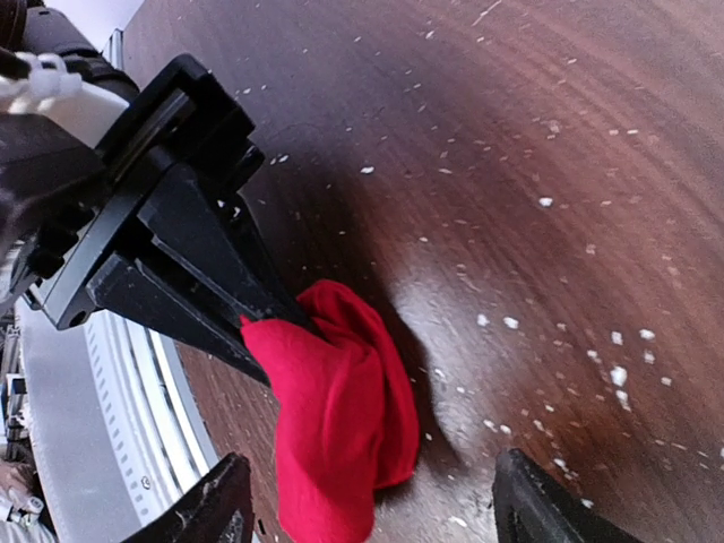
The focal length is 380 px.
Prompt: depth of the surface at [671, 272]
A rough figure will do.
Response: 94 mm

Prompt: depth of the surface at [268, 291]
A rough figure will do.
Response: 116 mm

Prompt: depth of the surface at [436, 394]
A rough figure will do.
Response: 129 mm

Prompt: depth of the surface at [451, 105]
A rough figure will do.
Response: 140 mm

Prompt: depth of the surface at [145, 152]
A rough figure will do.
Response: 102 mm

